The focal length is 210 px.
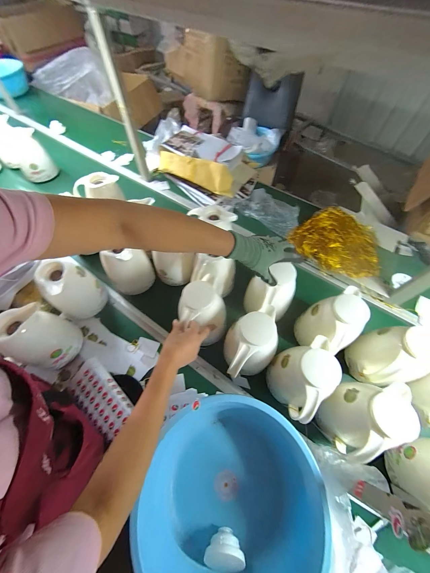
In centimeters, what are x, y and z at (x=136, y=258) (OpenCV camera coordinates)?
(-24.6, -9.0, 67.0)

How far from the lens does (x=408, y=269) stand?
3.063 ft

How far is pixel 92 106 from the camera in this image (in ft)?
5.004

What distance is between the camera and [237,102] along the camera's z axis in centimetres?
189.0

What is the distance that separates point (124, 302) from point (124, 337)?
127 millimetres

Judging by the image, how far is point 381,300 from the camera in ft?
2.493

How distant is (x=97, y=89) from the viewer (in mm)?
1633

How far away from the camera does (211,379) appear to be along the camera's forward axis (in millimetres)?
639

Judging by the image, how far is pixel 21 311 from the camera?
0.535m

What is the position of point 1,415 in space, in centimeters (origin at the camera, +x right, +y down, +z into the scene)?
(-22.4, 13.5, 22.3)

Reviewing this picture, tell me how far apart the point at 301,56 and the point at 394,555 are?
0.925 m

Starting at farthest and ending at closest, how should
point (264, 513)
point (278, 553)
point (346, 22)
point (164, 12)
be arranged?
point (264, 513) → point (278, 553) → point (164, 12) → point (346, 22)

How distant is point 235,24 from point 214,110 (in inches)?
84.70

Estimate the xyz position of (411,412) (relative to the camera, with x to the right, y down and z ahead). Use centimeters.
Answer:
(39.1, 25.0, 42.4)

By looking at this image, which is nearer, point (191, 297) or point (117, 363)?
point (191, 297)

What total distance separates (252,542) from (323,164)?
2.364 metres

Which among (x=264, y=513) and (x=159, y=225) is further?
(x=264, y=513)

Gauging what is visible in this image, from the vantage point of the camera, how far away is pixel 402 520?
11.90 inches

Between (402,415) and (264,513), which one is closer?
(402,415)

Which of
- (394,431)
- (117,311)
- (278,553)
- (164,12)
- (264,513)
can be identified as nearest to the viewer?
(164,12)

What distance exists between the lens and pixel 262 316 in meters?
0.516

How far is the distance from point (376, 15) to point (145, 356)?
755 millimetres

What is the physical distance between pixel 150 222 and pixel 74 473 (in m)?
0.502
